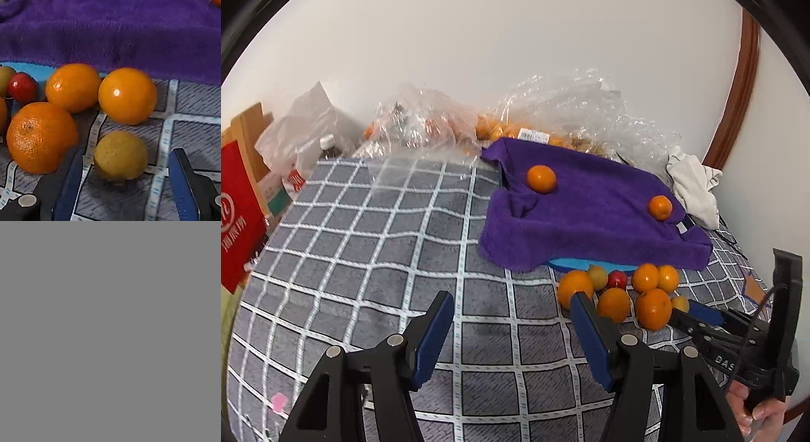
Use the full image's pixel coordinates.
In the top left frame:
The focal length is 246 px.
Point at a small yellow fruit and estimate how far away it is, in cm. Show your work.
Pixel: (121, 156)
Opposite edges: (93, 156), (147, 156)
Apparent size = 147 - 93 = 54 px
Physical size: about 2.6 cm
Distance = focal length * physical size / apparent size = 246 * 2.6 / 54 = 11.8 cm
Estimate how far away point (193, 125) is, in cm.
14.3
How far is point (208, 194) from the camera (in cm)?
7.5
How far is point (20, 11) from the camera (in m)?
0.253
